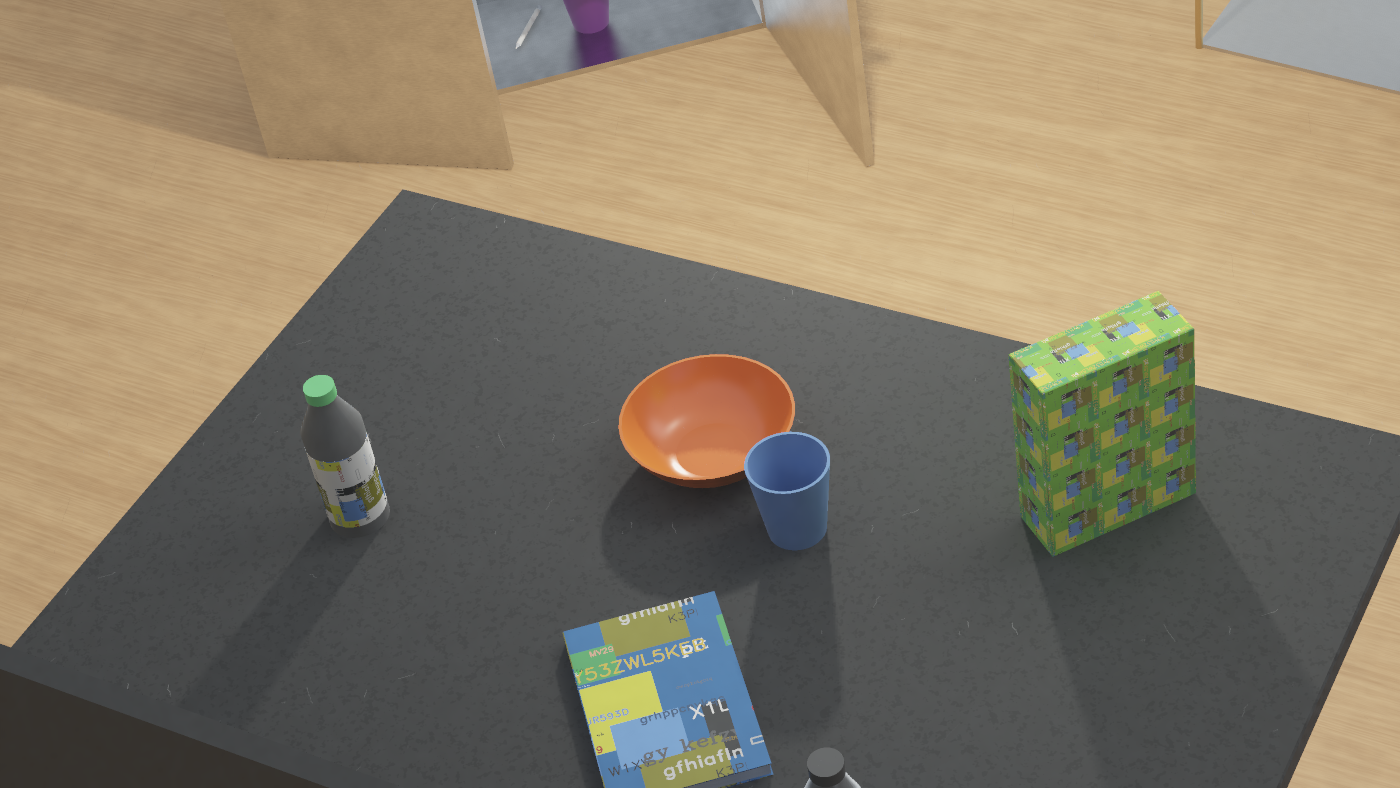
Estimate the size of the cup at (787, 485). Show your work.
True size: about 10.9 cm
Opposite edges: (787, 432), (787, 548)
Size in pixels = 548 - 432 = 116 px
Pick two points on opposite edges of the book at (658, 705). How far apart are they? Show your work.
True size: about 14.6 cm
Opposite edges: (587, 725), (744, 682)
Size in pixels = sqrt((744 - 587)^2 + (725 - 682)^2) = 163 px
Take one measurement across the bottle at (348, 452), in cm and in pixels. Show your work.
True size: about 5.9 cm
Opposite edges: (311, 465), (370, 445)
Size in pixels = sqrt((370 - 311)^2 + (465 - 445)^2) = 62 px
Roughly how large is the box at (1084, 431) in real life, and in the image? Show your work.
True size: about 17.4 cm
Opposite edges: (1016, 461), (1194, 385)
Size in pixels = sqrt((1194 - 1016)^2 + (461 - 385)^2) = 194 px
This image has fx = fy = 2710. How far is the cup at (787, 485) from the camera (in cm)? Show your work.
Depth = focal length * true size / size in pixels = 2710 * 10.9 / 116 = 254.6 cm
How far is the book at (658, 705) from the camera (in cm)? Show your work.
Depth = focal length * true size / size in pixels = 2710 * 14.6 / 163 = 242.7 cm
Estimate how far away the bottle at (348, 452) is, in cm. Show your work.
Depth = focal length * true size / size in pixels = 2710 * 5.9 / 62 = 257.9 cm
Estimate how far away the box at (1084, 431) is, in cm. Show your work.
Depth = focal length * true size / size in pixels = 2710 * 17.4 / 194 = 243.1 cm
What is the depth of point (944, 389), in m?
2.696
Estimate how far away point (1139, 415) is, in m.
2.445
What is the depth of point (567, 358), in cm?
280.2
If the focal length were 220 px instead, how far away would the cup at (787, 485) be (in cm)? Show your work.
Depth = focal length * true size / size in pixels = 220 * 10.9 / 116 = 20.7 cm
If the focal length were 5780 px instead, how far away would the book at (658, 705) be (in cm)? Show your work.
Depth = focal length * true size / size in pixels = 5780 * 14.6 / 163 = 517.7 cm
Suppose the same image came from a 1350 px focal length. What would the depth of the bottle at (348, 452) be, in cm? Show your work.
Depth = focal length * true size / size in pixels = 1350 * 5.9 / 62 = 128.5 cm
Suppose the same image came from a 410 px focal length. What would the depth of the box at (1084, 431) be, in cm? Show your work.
Depth = focal length * true size / size in pixels = 410 * 17.4 / 194 = 36.8 cm
